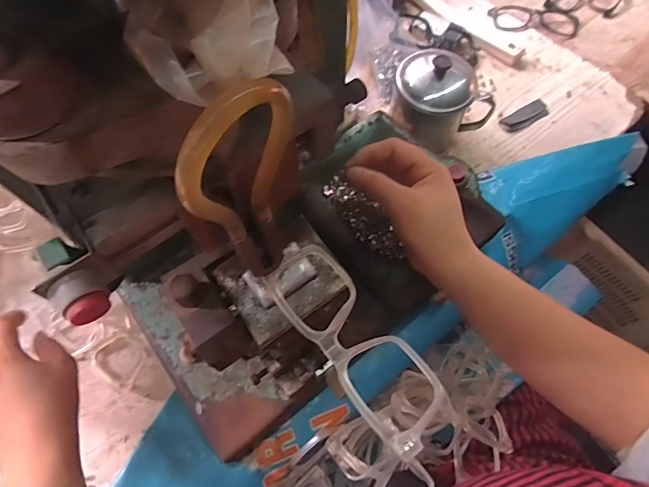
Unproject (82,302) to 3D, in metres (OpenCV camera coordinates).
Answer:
(-0.107, 0.026, 0.188)

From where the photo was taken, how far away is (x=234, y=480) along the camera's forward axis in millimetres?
404

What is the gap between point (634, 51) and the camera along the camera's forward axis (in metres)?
0.650

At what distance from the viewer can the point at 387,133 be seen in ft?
1.561

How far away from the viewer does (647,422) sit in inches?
12.50

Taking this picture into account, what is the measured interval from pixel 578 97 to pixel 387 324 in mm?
438

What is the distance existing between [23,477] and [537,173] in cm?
56.5

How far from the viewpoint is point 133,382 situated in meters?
0.438

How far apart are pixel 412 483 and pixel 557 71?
0.573m

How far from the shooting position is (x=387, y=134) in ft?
1.561

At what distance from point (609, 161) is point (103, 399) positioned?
2.110 feet

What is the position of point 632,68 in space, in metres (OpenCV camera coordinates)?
(0.452, -0.257, 0.618)

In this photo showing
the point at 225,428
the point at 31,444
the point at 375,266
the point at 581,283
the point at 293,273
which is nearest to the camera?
the point at 293,273

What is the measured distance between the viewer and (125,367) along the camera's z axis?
445 millimetres

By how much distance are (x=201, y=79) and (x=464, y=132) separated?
492mm

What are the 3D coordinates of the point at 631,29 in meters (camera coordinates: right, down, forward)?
(0.489, -0.341, 0.670)

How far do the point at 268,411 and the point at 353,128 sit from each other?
0.308 metres

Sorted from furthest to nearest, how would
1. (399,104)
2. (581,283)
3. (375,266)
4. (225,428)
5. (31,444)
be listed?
1. (581,283)
2. (399,104)
3. (375,266)
4. (225,428)
5. (31,444)

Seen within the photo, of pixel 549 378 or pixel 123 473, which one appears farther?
pixel 123 473

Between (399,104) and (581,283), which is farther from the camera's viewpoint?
(581,283)

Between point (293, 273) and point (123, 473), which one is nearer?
point (293, 273)

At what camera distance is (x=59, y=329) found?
1.524 feet

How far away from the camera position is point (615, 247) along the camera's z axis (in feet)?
3.020
